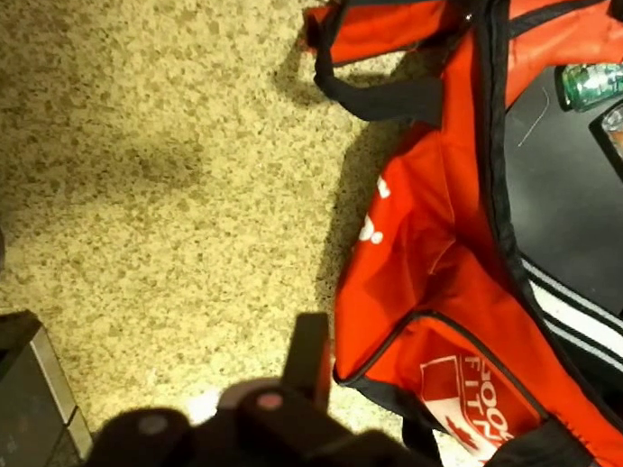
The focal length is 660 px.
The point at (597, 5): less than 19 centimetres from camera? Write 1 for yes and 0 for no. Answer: 0
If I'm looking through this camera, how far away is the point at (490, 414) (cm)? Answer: 44.9 centimetres
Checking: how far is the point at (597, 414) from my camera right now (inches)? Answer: 15.1 inches
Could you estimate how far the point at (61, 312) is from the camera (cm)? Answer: 53.8 centimetres
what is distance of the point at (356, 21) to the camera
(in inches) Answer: 18.3 inches
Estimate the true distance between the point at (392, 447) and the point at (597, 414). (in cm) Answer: 34.3 centimetres
